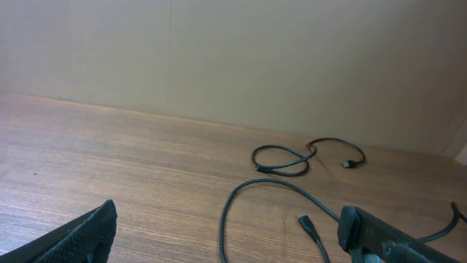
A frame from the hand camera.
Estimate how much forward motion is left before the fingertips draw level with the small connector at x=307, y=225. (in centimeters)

17.9 centimeters

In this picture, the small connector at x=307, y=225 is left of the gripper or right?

right

